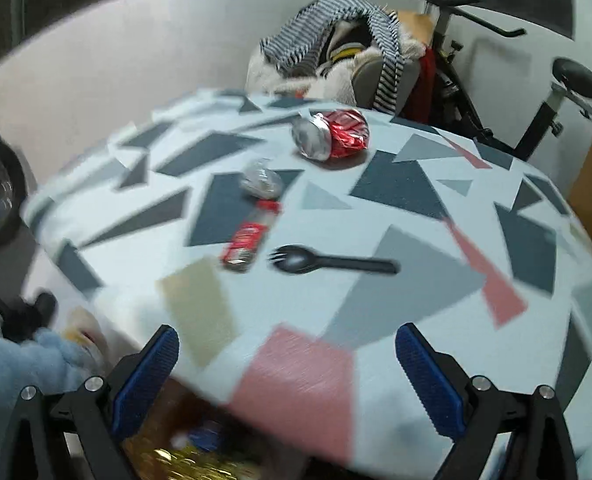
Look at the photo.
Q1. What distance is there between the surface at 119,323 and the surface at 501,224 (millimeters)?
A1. approx. 403 mm

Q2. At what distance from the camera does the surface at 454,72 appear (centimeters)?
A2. approx. 81.5 cm

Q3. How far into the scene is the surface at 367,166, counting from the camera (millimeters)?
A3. approx. 330 mm

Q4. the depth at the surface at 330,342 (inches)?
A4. approx. 6.5 in

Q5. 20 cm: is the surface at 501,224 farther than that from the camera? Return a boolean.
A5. true

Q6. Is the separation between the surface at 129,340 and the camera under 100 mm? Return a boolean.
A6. false

